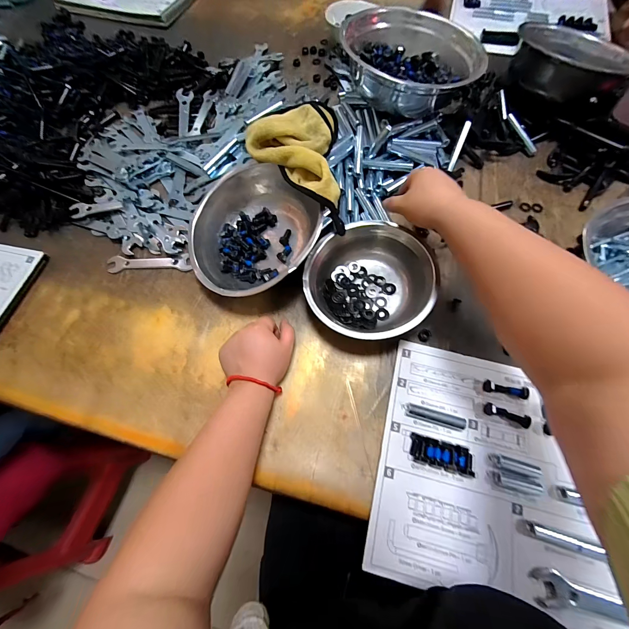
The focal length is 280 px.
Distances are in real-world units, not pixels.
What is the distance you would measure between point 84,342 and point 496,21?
1163mm

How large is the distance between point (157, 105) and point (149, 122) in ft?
0.211

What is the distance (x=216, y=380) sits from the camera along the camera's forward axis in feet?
1.379

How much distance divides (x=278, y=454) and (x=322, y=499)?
7.8 cm

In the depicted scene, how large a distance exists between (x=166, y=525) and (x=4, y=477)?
605 millimetres

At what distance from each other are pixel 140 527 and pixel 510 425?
0.436 meters

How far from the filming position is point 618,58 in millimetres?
525

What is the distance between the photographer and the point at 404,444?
37.2cm

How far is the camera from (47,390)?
42.1 centimetres

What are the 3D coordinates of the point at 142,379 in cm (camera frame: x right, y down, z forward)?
(-25.3, 9.6, 41.9)

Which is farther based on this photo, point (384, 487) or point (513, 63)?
point (513, 63)

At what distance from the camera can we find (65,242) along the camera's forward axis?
20.34 inches

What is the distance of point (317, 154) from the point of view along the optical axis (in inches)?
15.39

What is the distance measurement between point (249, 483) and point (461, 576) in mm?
261

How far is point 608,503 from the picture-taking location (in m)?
0.172

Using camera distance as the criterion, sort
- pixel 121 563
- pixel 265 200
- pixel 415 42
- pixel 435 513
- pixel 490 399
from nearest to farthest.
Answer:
pixel 121 563
pixel 435 513
pixel 490 399
pixel 265 200
pixel 415 42

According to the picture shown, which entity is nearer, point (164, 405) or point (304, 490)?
point (304, 490)

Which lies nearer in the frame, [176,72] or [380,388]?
[380,388]

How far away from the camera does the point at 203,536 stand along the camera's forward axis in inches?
10.68

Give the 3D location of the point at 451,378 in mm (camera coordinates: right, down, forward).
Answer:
(194, 91, 404)

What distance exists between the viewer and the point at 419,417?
0.384 meters

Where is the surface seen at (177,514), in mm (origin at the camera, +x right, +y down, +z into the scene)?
(-130, 189, 270)

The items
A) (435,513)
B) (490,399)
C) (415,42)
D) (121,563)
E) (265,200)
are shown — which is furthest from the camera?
(415,42)
